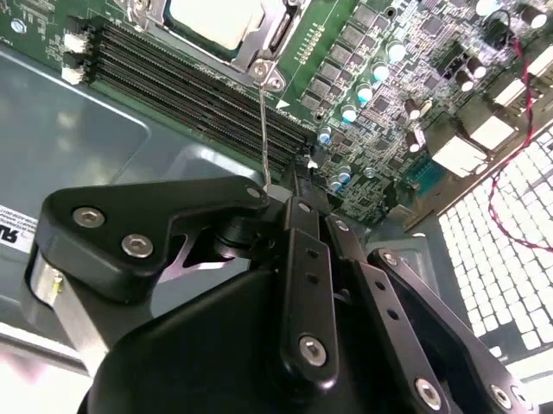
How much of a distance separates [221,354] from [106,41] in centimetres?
19.6

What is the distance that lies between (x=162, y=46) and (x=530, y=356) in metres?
0.22

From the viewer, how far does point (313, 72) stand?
0.628 feet

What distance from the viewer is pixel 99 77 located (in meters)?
0.21

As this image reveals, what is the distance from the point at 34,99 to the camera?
0.19m

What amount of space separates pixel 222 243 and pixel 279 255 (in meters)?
0.02

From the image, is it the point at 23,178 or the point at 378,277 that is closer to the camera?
the point at 378,277

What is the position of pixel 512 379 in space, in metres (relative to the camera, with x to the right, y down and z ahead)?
(0.060, 0.044, 0.085)

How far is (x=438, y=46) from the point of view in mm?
173

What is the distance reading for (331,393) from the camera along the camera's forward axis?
63mm

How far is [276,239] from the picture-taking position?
10.6 cm

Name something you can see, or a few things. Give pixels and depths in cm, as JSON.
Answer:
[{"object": "green motherboard", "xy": [390, 112], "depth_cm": 20.0}, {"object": "cpu cover", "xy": [282, 28], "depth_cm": 17.5}]

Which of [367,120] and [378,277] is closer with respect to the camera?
[378,277]

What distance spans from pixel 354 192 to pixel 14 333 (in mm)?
200

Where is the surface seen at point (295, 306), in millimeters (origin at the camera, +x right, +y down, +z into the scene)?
(4, 21, 70)

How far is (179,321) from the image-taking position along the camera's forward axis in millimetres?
64

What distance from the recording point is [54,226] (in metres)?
0.07

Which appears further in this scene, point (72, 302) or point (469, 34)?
point (469, 34)
